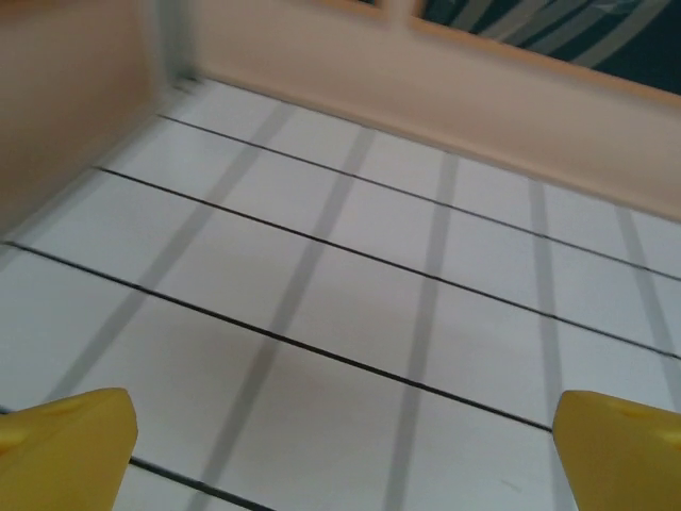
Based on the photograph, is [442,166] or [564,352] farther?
[442,166]

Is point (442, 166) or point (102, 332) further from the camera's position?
point (442, 166)

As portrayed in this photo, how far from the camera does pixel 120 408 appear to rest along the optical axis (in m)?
0.09

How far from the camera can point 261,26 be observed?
491 millimetres

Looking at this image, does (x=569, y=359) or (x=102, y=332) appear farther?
(x=569, y=359)

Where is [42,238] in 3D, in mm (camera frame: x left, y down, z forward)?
(220, -14, 310)

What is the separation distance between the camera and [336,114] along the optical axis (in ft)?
1.67

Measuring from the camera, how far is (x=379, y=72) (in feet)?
1.61

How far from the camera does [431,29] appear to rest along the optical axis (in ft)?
1.46

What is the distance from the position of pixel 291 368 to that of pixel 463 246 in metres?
0.20

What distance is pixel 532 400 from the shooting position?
0.29m

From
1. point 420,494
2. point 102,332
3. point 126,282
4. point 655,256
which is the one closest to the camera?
point 420,494

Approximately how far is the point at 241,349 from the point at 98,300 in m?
0.10

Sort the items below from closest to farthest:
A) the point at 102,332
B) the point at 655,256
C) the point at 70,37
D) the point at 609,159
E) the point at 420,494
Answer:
the point at 420,494 → the point at 102,332 → the point at 70,37 → the point at 655,256 → the point at 609,159

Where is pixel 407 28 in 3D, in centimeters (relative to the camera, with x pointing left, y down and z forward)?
(-7.4, -24.8, 45.1)

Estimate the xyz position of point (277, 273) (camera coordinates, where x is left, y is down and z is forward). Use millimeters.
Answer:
(47, 12, 325)

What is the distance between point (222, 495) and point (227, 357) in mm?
81

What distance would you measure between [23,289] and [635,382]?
0.44 meters

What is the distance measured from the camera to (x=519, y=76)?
0.45 metres

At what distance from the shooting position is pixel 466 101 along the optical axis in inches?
19.09

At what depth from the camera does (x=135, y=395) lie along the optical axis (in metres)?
0.25

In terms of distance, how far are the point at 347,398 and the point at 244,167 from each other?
0.24 meters

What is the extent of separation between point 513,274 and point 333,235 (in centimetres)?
16.1
